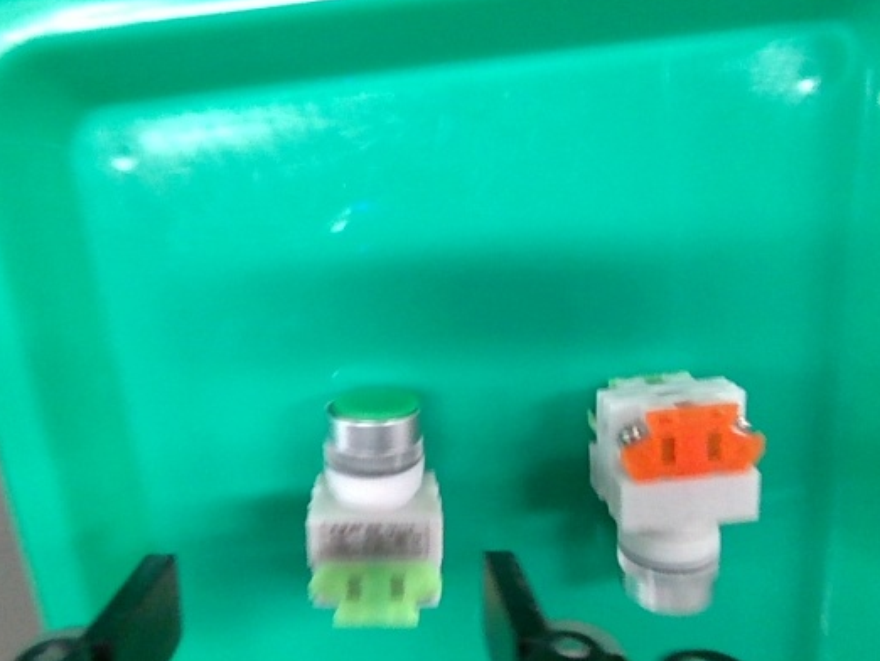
Operator: Tell me how to nudge the arm so it's aiming right at the green tray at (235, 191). [metres] Roughly is fine.
Robot: left 0.03 m, then up 0.11 m
Operator: What's the approach distance from the fingertips to the green tray in metres? Roughly is fine.
Robot: around 0.03 m
